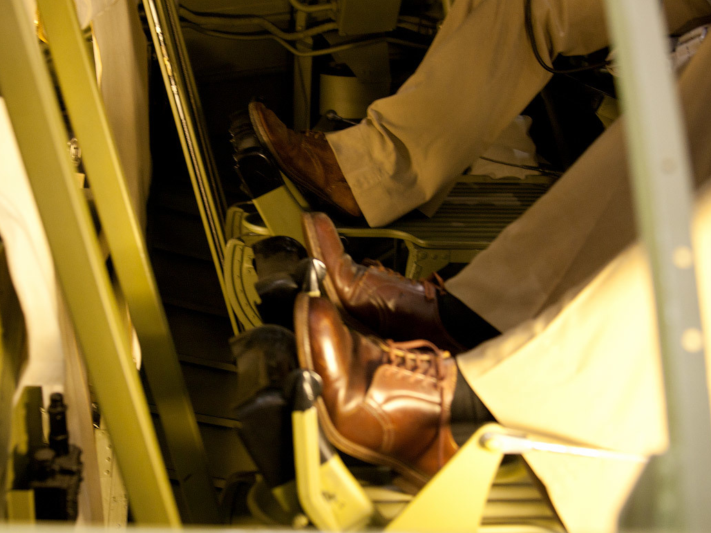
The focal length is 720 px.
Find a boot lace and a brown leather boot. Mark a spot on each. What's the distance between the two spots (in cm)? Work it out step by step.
Boot lace: pixel (415, 357), depth ≈ 85.3 cm
Brown leather boot: pixel (378, 392), depth ≈ 80.3 cm
Difference across the image ≈ 5.9 cm
Depth difference = 85.3 - 80.3 = 5.0 cm
Total distance = sqrt(difference across the image^2 + depth difference^2) = sqrt(5.9^2 + 5.0^2) = 7.7 cm
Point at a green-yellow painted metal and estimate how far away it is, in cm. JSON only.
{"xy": [120, 231], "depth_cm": 96.7}
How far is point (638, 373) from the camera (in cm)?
73.8
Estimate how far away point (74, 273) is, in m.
0.72
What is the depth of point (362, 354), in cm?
83.4
